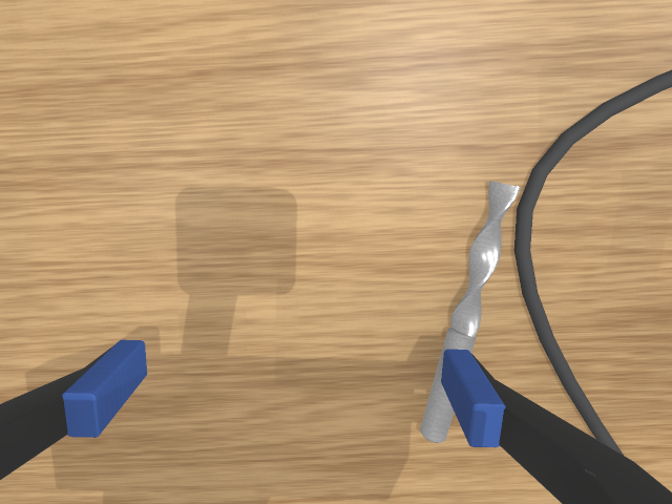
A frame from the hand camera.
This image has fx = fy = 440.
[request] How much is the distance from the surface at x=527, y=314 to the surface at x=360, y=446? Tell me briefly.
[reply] 8.7 centimeters
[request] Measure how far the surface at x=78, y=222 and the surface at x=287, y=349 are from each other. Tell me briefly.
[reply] They're about 9.2 centimeters apart.
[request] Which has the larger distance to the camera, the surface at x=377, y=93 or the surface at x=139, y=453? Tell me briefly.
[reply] Looks like the surface at x=139, y=453.
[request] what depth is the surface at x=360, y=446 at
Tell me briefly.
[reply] The depth is 18.6 centimeters.
